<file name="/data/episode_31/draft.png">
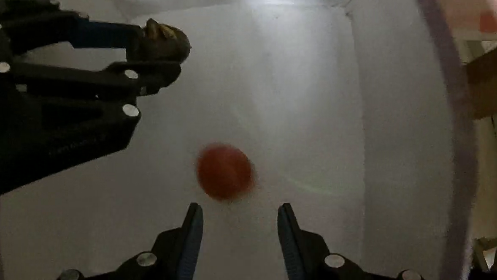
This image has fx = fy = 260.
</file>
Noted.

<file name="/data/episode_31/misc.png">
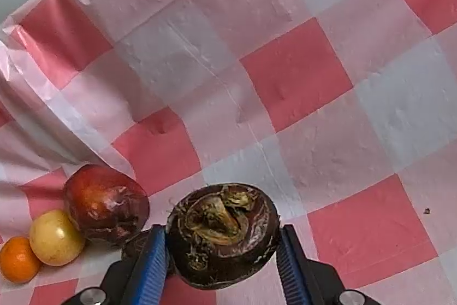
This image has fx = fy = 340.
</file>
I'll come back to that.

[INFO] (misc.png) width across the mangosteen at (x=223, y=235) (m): 0.040
